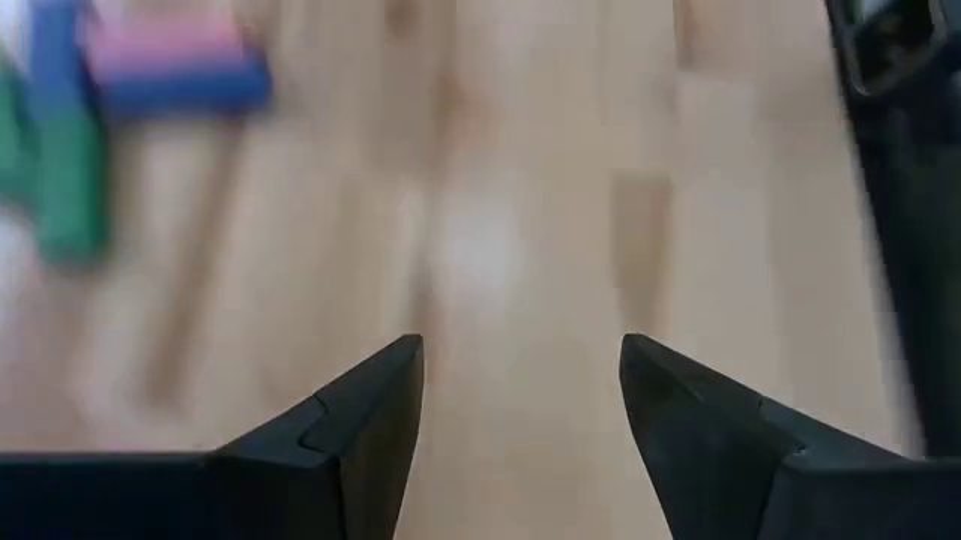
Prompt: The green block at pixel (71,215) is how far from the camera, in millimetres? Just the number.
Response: 206

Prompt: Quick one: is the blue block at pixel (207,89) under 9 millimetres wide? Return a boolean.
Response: false

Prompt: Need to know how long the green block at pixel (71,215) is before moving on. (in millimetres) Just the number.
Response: 69

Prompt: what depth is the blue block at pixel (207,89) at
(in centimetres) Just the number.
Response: 23

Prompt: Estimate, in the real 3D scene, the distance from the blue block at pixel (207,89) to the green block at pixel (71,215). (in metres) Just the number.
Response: 0.08

